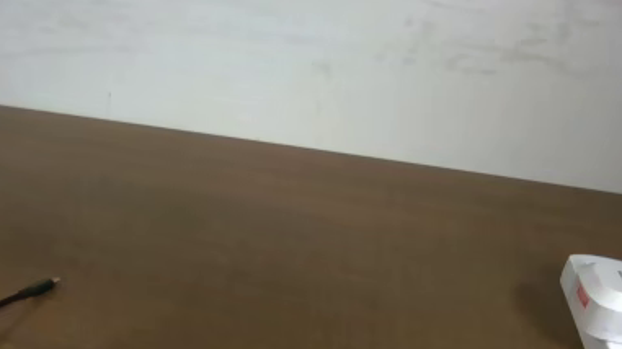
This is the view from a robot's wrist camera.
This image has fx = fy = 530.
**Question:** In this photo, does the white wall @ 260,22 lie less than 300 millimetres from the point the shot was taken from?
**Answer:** no

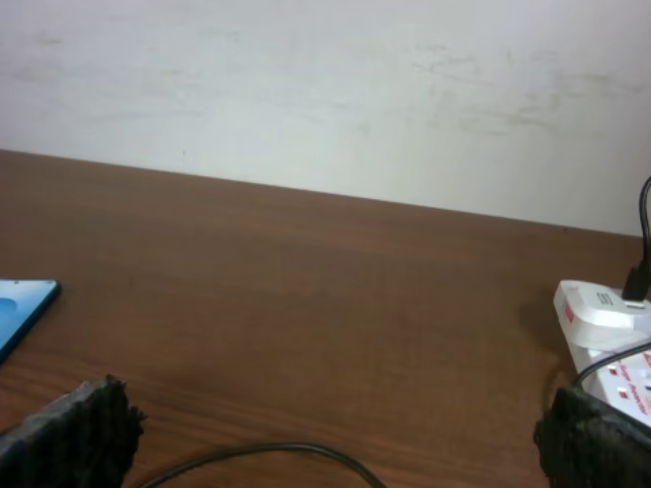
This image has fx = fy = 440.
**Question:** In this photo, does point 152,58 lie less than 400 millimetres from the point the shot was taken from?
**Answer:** no

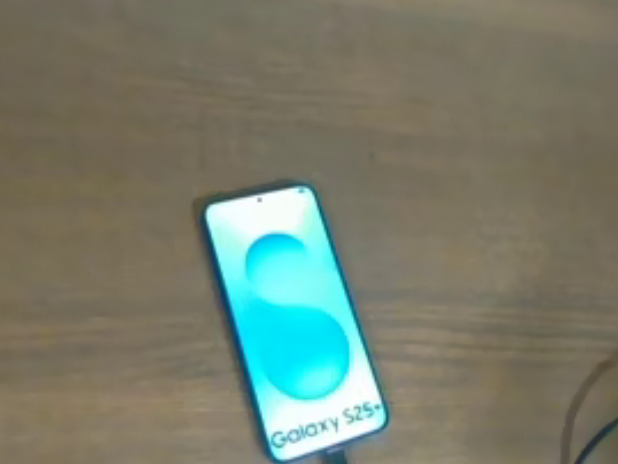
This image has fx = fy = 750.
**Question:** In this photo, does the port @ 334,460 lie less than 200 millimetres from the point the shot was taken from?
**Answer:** no

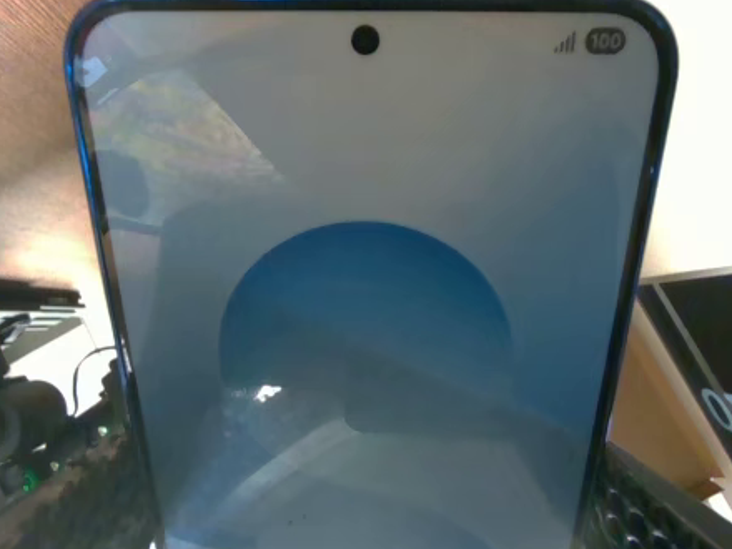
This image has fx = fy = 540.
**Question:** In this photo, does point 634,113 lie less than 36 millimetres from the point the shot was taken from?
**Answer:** no

